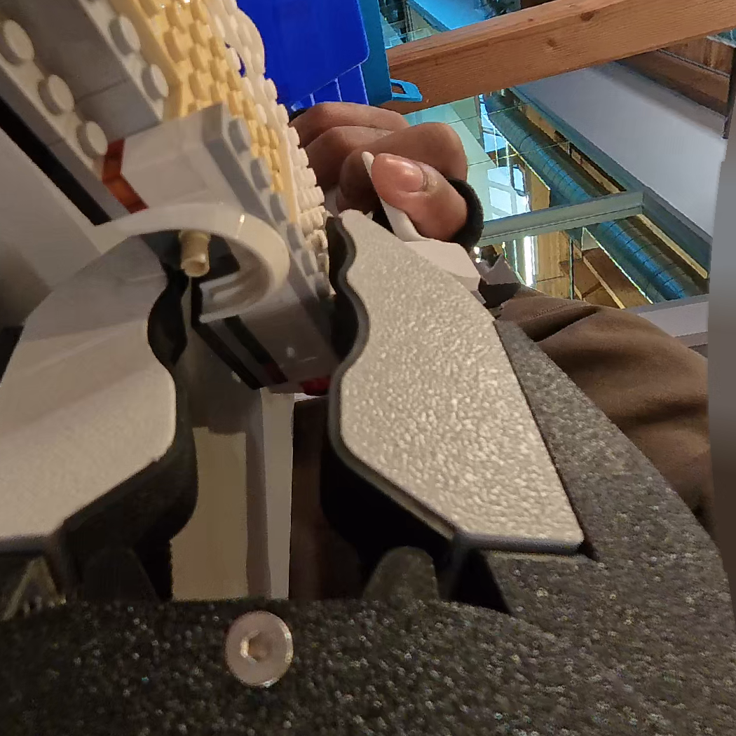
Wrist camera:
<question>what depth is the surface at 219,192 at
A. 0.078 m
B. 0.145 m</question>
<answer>A</answer>
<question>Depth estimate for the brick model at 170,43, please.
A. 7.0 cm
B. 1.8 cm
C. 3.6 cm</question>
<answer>A</answer>
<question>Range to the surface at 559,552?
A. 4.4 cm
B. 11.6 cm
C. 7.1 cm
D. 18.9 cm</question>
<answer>C</answer>
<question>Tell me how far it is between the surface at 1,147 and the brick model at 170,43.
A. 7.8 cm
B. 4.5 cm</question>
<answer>A</answer>
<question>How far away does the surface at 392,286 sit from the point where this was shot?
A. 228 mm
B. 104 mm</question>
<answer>B</answer>
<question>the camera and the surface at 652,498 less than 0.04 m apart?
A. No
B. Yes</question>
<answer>A</answer>
